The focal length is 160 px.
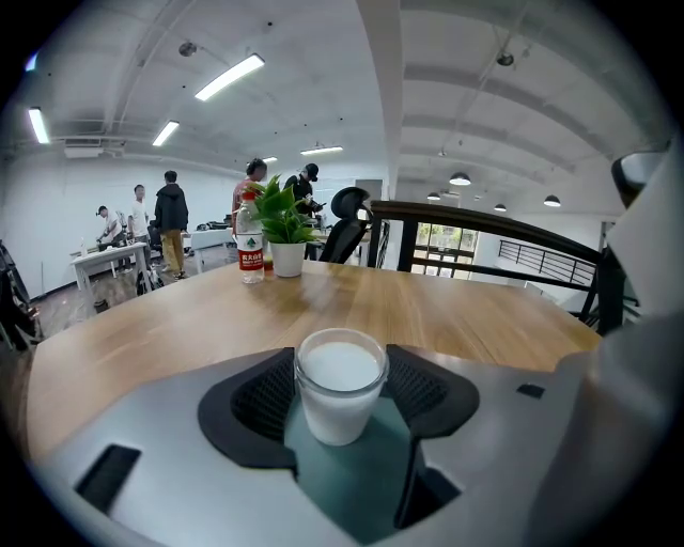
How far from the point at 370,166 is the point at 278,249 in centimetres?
556.7

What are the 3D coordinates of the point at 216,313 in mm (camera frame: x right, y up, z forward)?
(-218, -75, 239)

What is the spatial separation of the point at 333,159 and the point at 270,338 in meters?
6.035

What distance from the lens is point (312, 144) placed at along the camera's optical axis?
4646mm

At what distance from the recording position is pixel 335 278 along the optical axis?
46.6 centimetres

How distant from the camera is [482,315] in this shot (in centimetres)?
27.6

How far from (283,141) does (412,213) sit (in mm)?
5829

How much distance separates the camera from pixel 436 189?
19.083 ft

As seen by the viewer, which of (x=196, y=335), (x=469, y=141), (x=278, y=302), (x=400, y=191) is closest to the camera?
(x=196, y=335)

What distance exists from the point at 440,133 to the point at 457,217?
4.806 meters

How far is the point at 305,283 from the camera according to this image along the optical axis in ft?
1.354

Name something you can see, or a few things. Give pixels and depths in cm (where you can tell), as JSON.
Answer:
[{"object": "cup", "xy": [339, 384]}, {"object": "plant", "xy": [283, 231], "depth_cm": 39.5}, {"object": "green dish", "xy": [352, 475]}, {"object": "bottle", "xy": [250, 252], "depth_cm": 36.1}]

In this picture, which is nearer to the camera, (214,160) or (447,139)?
(447,139)

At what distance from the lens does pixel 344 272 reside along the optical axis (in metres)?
0.515

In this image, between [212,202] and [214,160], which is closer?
[214,160]

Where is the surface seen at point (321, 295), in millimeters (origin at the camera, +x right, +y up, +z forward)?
(-42, -54, 350)

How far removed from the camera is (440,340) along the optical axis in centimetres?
21.3

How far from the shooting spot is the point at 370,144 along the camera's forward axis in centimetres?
437.4
